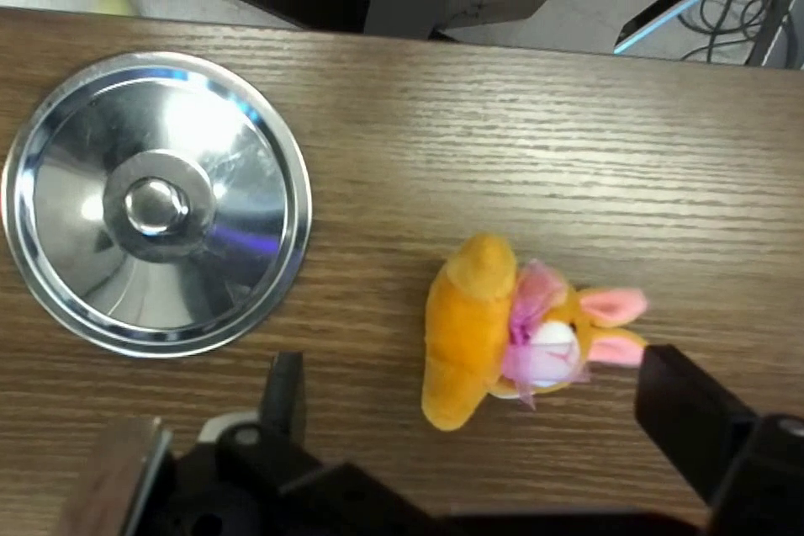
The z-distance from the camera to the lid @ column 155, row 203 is 8 in.
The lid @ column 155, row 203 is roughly 4 in across.
